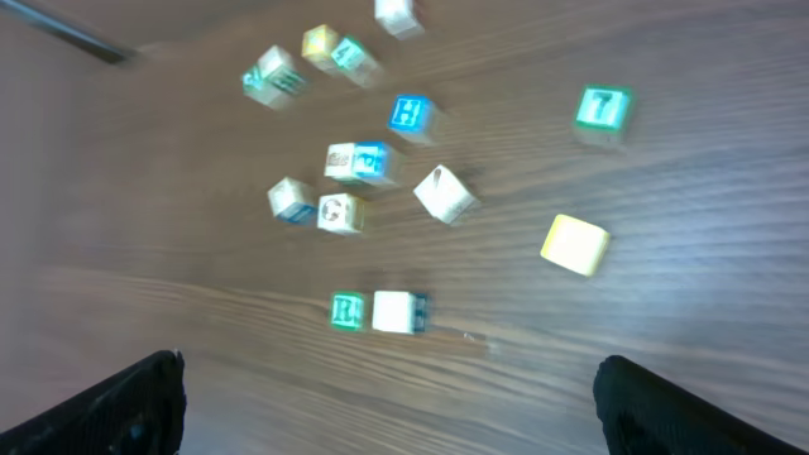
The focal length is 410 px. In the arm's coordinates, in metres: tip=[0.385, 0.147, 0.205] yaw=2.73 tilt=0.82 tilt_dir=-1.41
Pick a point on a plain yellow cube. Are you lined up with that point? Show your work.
Plain yellow cube: pixel (575, 243)
Going straight down, the gripper lands at: (560, 343)
Error right in the image ≈ 0.018 m
Error up in the image ≈ 0.061 m
Image right, in the arm's axes = (cos(yaw), sin(yaw)) = (cos(2.73), sin(2.73)) = (-0.916, 0.400)
Image up, in the arm's axes = (-sin(yaw), cos(yaw)) = (-0.400, -0.916)
Move = error right * image right + error up * image up = 0.018 * (-0.916, 0.400) + 0.061 * (-0.400, -0.916) = (-0.041, -0.049) m
New position = tip + move = (0.385, 0.147) + (-0.041, -0.049) = (0.344, 0.098) m
Distance to move = sqrt((-0.041)^2 + (-0.049)^2) = 0.064 m
Lined up (within 0.02 m)? 0.064 >= 0.02, so no
